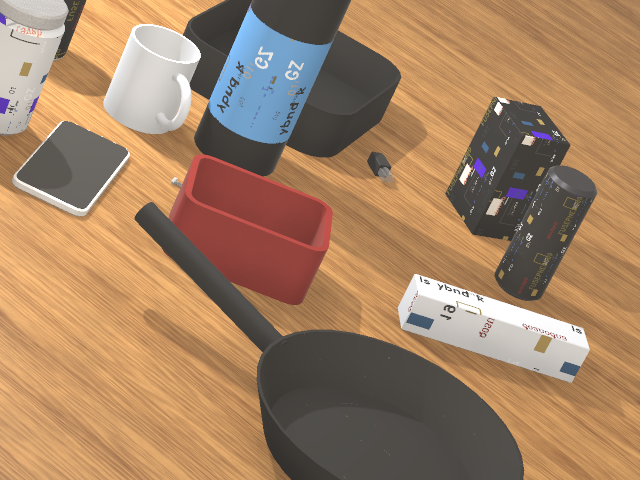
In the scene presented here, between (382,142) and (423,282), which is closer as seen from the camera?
(423,282)

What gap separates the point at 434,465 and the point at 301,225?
0.31 m

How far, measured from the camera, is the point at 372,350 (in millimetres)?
1892

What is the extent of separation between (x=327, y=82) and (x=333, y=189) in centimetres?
24.5

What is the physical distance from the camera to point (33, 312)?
1799mm

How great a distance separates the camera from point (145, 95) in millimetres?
2128

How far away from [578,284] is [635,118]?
51.6 centimetres

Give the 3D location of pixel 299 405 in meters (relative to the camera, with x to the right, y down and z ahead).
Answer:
(-0.017, 0.139, 1.833)

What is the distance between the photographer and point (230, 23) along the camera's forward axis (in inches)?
95.44

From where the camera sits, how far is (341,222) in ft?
7.07

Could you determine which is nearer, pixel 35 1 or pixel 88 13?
pixel 35 1

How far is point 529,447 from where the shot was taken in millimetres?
1934

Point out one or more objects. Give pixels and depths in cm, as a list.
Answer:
- box (492,328): 202.7 cm
- bin (247,242): 195.0 cm

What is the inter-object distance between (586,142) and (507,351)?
60.0cm

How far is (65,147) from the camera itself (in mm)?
2042

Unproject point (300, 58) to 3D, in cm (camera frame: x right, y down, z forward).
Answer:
(-1.9, -17.5, 209.8)

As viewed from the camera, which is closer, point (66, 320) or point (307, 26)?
point (66, 320)

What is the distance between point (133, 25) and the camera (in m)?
2.35
